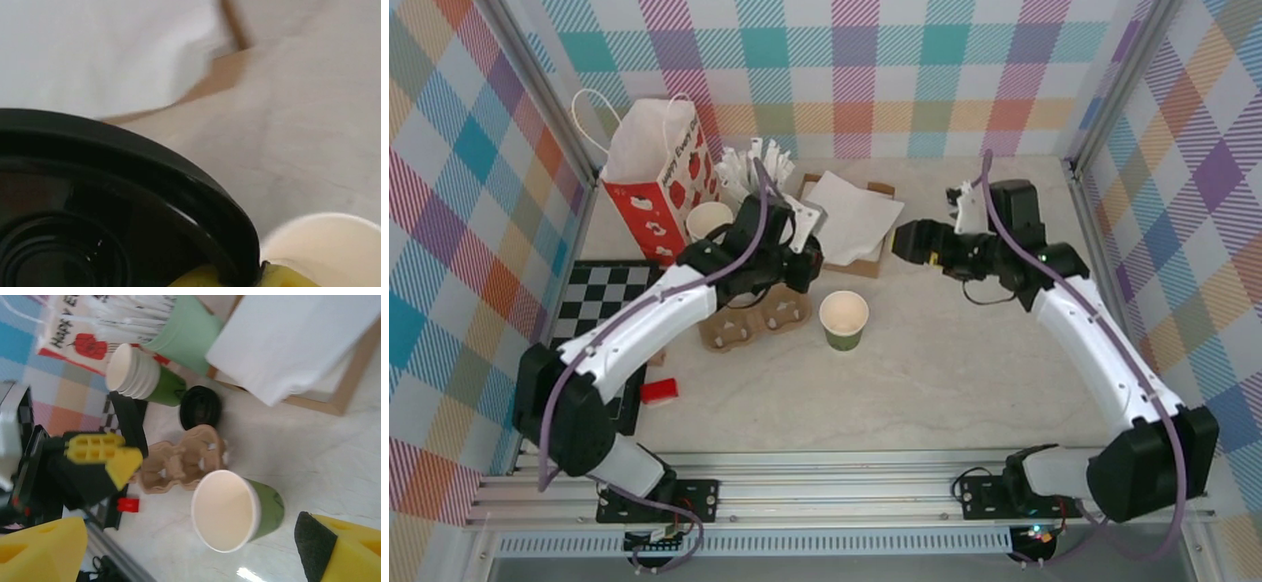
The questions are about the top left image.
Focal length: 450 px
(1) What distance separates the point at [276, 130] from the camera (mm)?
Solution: ~326 mm
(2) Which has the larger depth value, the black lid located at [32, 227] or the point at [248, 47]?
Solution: The point at [248, 47]
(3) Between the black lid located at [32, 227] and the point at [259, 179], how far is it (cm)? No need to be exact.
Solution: ~23 cm
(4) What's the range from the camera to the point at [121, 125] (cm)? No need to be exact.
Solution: ~32 cm
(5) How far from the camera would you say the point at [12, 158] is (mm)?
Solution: ~72 mm
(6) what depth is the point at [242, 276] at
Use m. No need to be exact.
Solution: ~0.08 m
